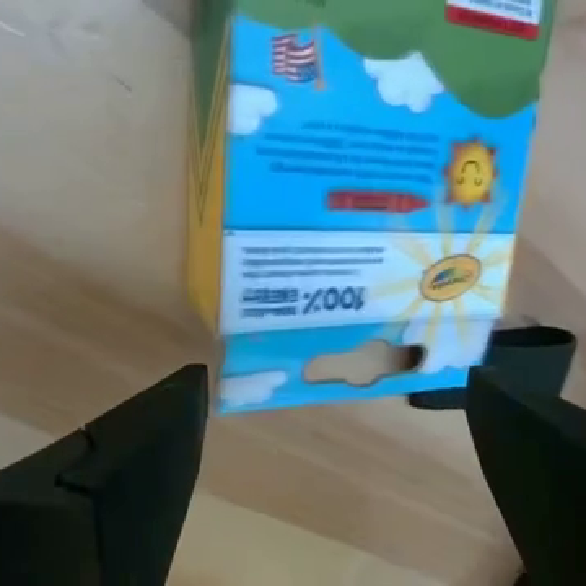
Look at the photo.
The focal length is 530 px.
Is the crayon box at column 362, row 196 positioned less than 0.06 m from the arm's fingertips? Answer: Yes
